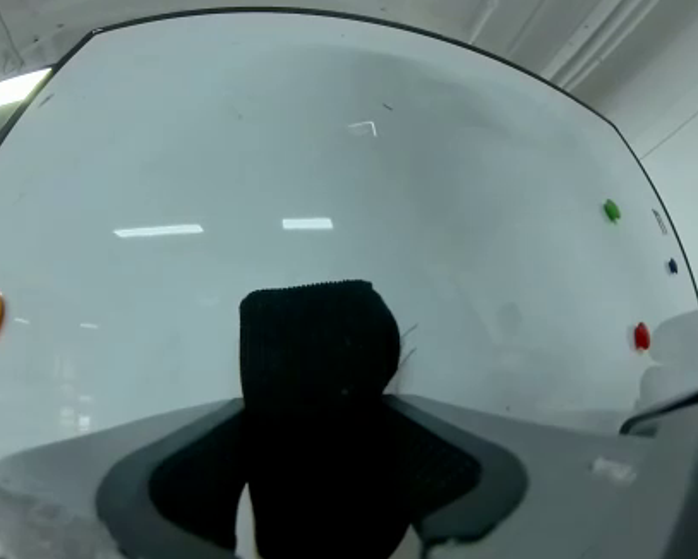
Q1. How far does the camera sit from the spot at column 482, row 297? A rough figure will do.
A1. about 160 millimeters

Q2. what is distance between the spot at column 354, row 210 and the whiteboard at column 264, row 163
A rough figure will do.
A2. about 66 millimeters

Q3. For this image, determine the depth of the whiteboard at column 264, row 163. A rough figure will do.
A3. about 152 millimeters

Q4. Who's farther from the camera here, the spot at column 383, row 148 or the spot at column 299, row 280?
A4. the spot at column 383, row 148

Q5. Please report the distance between the lens and the spot at column 354, row 210. A rough figure will do.
A5. about 156 millimeters

